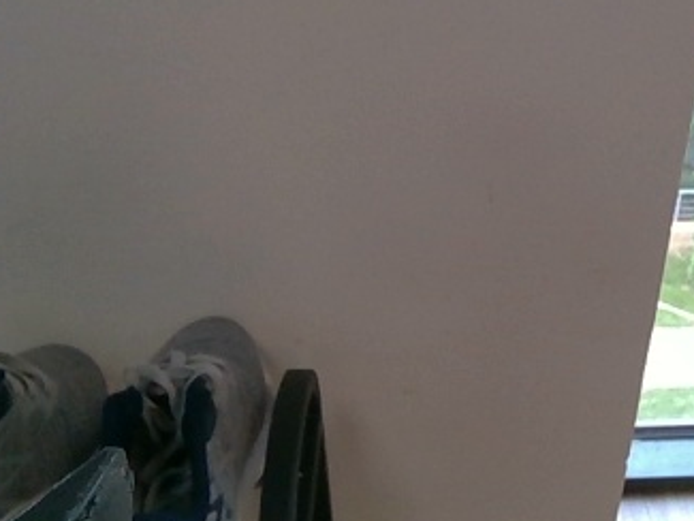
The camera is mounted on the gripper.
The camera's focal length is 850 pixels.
Tell me how much farther the gripper must advance to line up with the sneaker at (186, 423).
1) 17.4 cm 2) 11.6 cm 3) 26.3 cm
Answer: 3
By how much, and which way, is the sneaker at (186, 423) off to the side of the gripper?
1) right: 12.5 cm 2) left: 12.5 cm
Answer: 2
